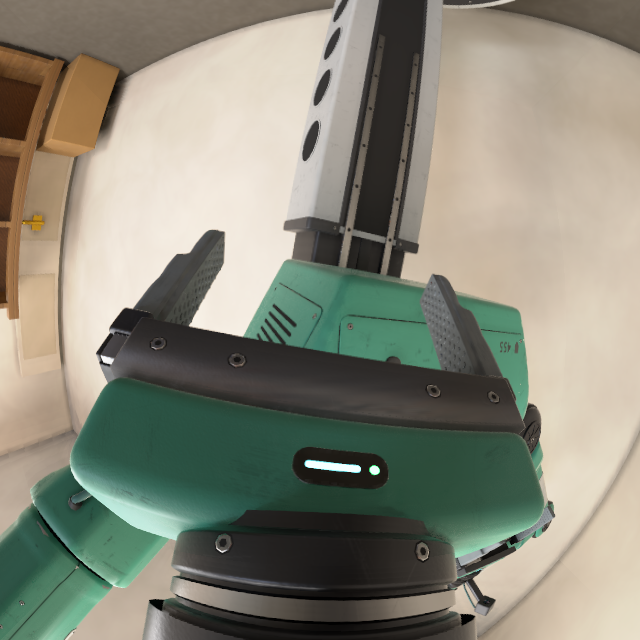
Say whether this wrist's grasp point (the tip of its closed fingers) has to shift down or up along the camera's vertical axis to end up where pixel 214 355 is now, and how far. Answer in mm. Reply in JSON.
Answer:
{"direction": "down", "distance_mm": 37}

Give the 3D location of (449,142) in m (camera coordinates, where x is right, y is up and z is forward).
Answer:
(0.365, 0.500, 0.733)

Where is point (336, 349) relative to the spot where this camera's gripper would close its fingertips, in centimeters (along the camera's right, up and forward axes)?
(0.7, -4.8, 4.6)

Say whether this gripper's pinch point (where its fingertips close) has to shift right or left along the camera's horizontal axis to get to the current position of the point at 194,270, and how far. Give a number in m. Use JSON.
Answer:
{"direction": "left", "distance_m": 0.055}

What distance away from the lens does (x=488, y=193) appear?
714 mm

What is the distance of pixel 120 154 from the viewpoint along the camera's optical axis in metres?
1.318

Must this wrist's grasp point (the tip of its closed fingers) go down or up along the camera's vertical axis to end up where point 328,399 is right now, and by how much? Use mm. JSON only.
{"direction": "down", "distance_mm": 46}

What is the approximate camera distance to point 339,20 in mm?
351

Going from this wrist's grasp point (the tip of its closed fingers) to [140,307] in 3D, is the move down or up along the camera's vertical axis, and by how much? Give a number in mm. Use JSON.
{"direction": "down", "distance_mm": 24}

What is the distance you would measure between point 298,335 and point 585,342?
85.6 centimetres

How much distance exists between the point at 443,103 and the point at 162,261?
1.218 metres

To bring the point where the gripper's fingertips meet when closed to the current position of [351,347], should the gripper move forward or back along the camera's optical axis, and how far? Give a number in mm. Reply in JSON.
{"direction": "forward", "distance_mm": 49}

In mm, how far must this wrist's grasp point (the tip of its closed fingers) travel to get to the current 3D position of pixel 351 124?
309

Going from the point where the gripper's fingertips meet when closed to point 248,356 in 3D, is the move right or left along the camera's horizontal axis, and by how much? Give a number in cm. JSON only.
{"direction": "left", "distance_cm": 2.2}

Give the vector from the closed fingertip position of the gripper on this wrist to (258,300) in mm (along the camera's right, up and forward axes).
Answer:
(-211, 37, 875)

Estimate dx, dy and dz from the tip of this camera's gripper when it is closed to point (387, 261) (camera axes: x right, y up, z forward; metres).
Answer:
(0.091, 0.054, 0.266)

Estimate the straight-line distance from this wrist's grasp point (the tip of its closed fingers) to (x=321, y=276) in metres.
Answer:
0.087

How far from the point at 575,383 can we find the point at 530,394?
14.6 cm

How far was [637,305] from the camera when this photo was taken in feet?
1.837

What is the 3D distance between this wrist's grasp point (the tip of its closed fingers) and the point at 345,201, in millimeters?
258
